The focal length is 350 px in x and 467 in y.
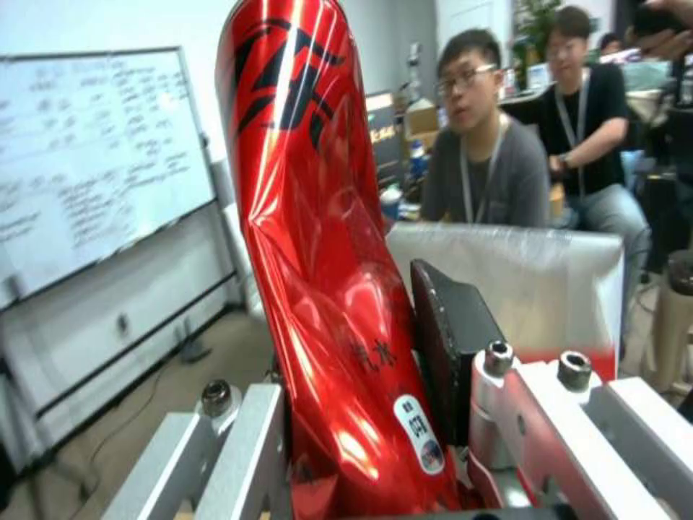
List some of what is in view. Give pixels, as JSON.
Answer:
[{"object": "crushed red soda can", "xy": [318, 289]}]

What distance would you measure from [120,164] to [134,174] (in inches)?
3.63

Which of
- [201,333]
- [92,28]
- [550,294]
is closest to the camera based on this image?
[550,294]

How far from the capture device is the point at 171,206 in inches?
96.98

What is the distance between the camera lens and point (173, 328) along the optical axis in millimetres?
2723

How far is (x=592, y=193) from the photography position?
175.5cm

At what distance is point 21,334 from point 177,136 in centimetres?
127.7

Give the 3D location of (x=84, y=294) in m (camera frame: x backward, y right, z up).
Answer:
(-2.210, -1.668, -0.141)

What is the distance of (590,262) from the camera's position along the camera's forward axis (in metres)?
0.403

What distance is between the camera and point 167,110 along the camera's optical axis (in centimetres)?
239.8

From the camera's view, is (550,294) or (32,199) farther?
(32,199)

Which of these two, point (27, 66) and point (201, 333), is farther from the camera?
point (201, 333)

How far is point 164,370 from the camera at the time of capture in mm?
2665

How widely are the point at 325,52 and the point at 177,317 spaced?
295.2 centimetres

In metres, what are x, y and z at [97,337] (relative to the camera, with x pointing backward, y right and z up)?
(-2.296, -1.650, -0.362)

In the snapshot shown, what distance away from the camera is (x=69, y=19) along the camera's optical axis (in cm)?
197.4

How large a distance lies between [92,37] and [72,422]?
5.858 feet

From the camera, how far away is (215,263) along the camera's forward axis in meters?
3.021
